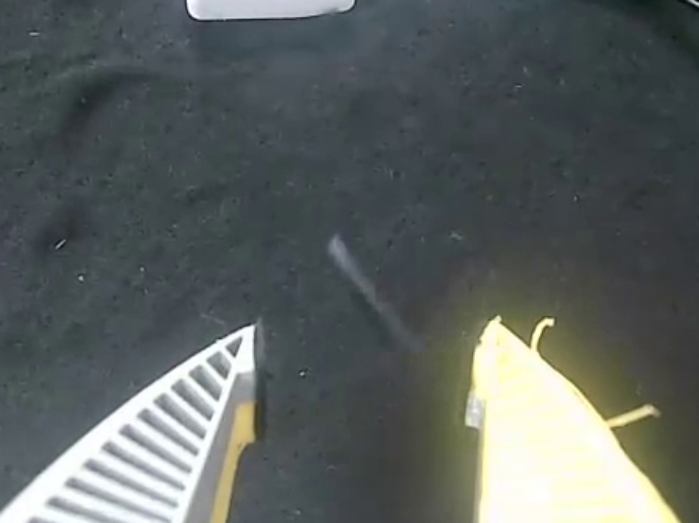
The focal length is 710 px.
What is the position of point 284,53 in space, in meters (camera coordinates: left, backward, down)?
(0.019, -0.202, -0.060)

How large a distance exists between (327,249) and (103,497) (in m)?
0.111

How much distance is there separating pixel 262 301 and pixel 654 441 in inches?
4.18

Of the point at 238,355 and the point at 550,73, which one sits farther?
the point at 550,73

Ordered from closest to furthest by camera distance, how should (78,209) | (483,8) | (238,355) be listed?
1. (238,355)
2. (78,209)
3. (483,8)

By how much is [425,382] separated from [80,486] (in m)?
0.109

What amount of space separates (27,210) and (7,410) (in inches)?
2.00

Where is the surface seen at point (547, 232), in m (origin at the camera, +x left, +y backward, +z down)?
(-0.054, -0.196, -0.008)

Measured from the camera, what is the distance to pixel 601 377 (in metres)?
0.187

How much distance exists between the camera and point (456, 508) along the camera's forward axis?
0.575ft

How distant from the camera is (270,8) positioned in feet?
0.647

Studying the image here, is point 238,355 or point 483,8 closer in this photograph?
point 238,355

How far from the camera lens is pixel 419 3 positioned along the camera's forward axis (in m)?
0.211

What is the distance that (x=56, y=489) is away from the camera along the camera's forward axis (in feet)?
0.279

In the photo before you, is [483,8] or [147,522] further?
[483,8]

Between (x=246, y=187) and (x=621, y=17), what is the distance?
0.125m

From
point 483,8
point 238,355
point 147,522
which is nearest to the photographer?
point 147,522

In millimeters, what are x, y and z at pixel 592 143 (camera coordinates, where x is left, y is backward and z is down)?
(-69, -204, -34)

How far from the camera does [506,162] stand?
20.0cm

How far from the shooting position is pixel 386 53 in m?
0.205

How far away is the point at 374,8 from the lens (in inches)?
8.22

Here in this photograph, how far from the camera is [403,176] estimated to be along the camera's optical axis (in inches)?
7.72

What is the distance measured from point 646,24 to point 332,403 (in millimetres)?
148
